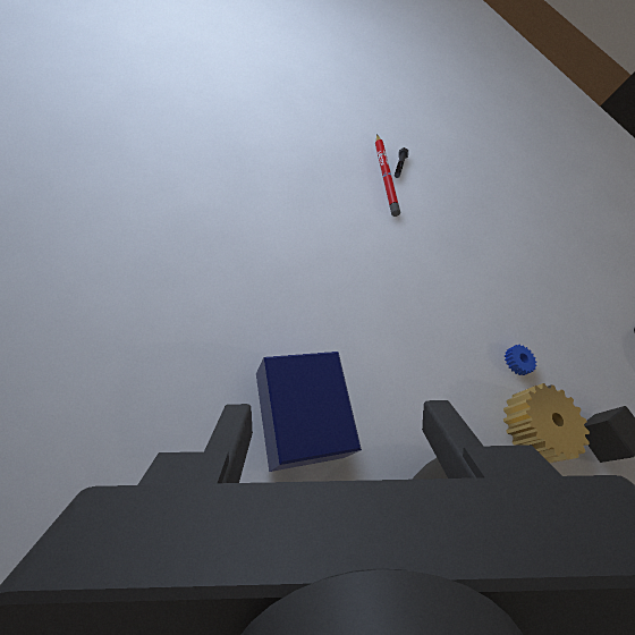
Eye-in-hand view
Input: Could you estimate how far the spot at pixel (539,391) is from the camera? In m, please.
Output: Close to 0.28m.
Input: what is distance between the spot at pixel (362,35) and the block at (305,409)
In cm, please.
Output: It's about 51cm.
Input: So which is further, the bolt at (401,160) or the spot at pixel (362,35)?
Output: That's the spot at pixel (362,35).
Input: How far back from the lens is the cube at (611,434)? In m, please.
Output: Roughly 0.28m.
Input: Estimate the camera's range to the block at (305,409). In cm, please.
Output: Its depth is about 21cm.
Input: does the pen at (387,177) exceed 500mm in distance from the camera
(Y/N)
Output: N
